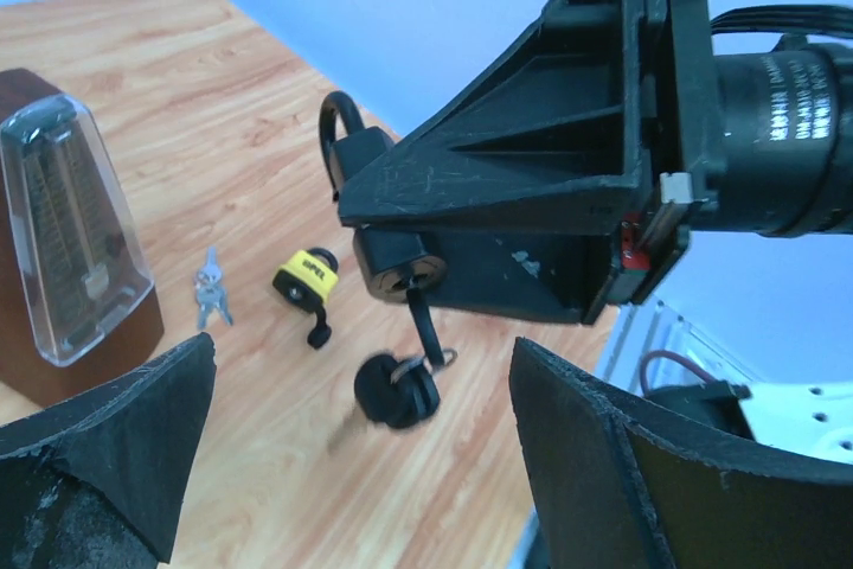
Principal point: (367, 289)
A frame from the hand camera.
Q1. Give me the position of the small yellow padlock, taking the gripper's closed fingertip point as the reference, in inches along the camera axes (x right, y down, z forward).
A1. -1.9, -1.1, 10.9

Q2. from the fingertips to the metronome, what's the x, y, z offset in inches? axes are x right, y down, z forward.
A2. -6.2, -0.8, 4.0

